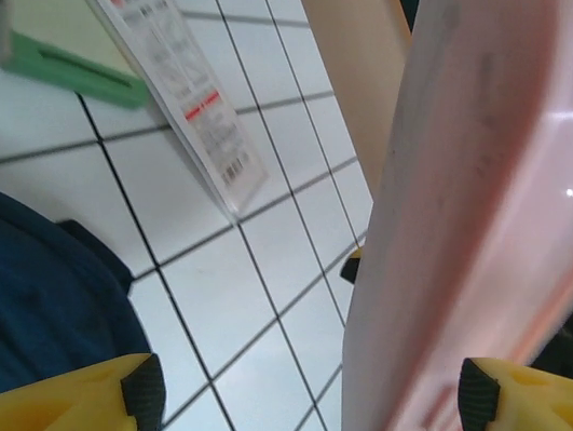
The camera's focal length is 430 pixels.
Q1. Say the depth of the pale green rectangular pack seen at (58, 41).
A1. 28.4 centimetres

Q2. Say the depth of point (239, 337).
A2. 37.1 centimetres

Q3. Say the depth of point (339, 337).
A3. 49.1 centimetres

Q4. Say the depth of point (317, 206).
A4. 51.9 centimetres

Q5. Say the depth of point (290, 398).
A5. 40.5 centimetres

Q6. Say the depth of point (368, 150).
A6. 67.7 centimetres

